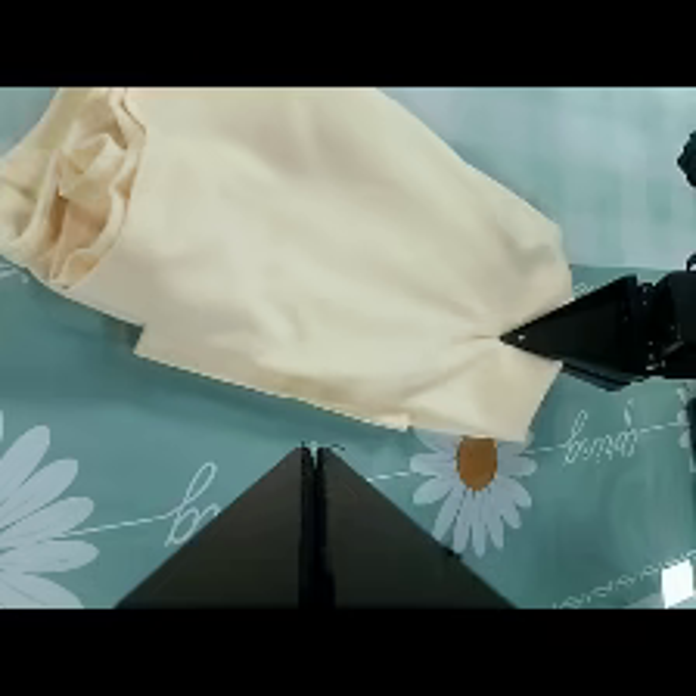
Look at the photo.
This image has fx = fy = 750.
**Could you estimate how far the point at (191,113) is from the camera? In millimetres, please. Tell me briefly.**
The point at (191,113) is at a depth of 357mm.

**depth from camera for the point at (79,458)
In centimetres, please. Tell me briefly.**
The camera sees the point at (79,458) at a depth of 32cm.

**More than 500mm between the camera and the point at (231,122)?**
no

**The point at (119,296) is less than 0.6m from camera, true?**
yes

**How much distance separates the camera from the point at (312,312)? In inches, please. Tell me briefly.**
From the lens, the point at (312,312) is about 15in away.

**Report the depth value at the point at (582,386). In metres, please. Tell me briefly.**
The distance between the lens and the point at (582,386) is 0.55m.

